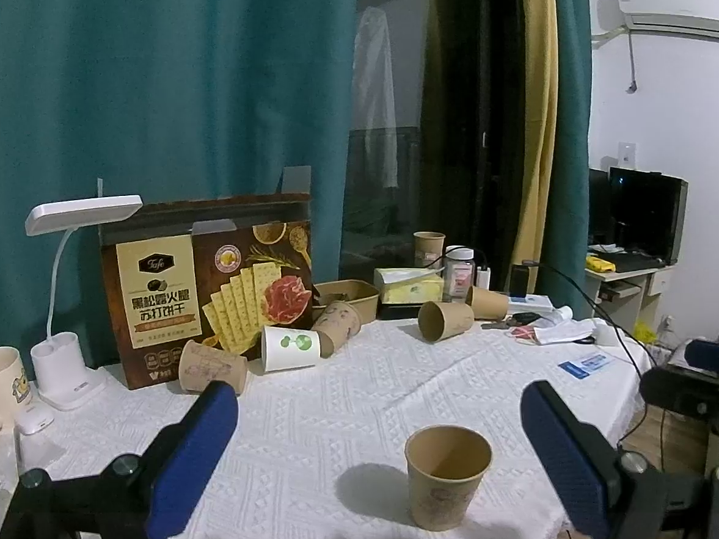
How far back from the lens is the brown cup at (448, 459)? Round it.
31cm
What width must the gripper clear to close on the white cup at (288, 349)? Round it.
6cm
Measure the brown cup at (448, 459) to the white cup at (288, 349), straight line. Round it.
29cm
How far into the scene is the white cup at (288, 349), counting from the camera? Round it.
53cm
